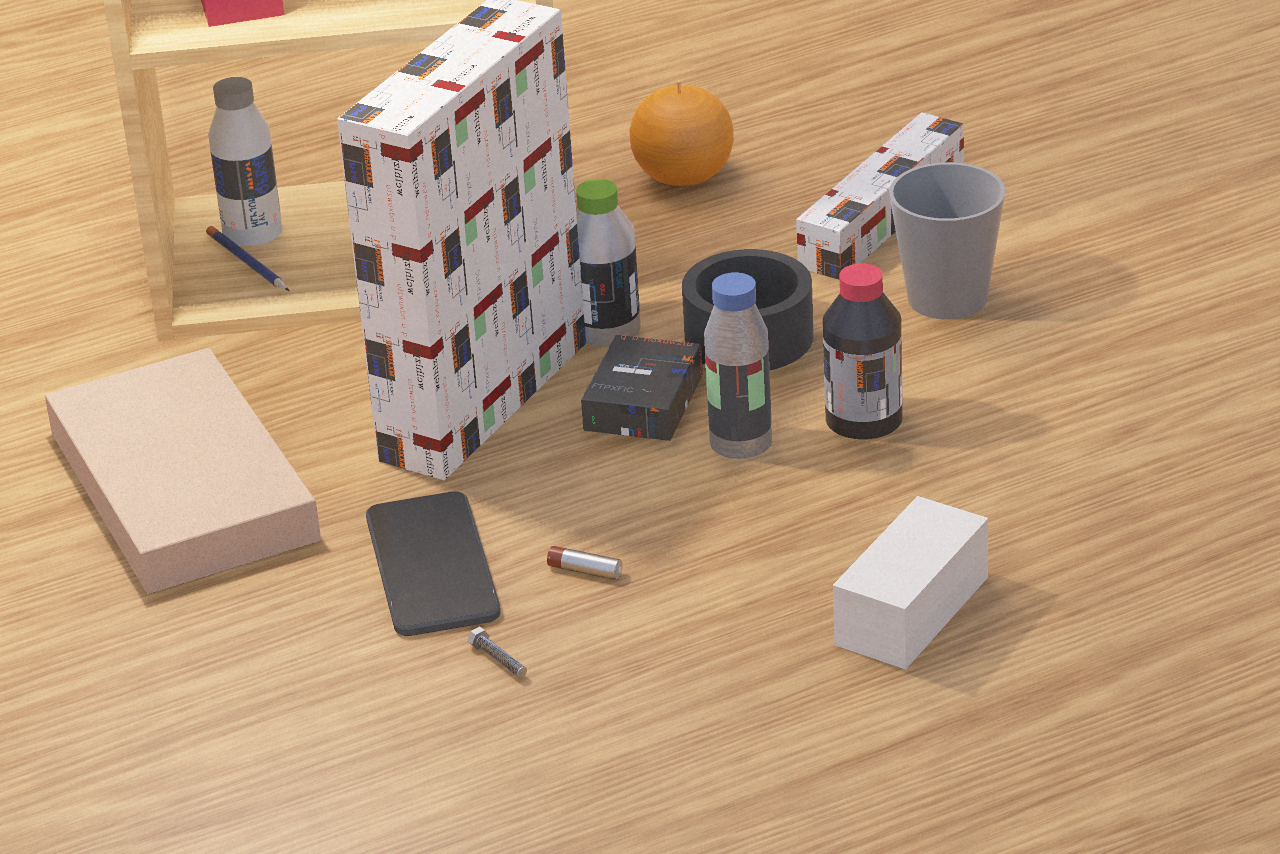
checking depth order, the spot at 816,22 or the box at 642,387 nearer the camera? box at 642,387
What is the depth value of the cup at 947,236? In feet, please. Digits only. 8.0
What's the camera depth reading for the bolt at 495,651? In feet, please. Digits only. 7.2
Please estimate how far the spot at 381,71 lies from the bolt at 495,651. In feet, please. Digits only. 2.8
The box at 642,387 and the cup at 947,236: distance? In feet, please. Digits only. 0.8
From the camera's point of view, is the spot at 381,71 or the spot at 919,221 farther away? spot at 381,71
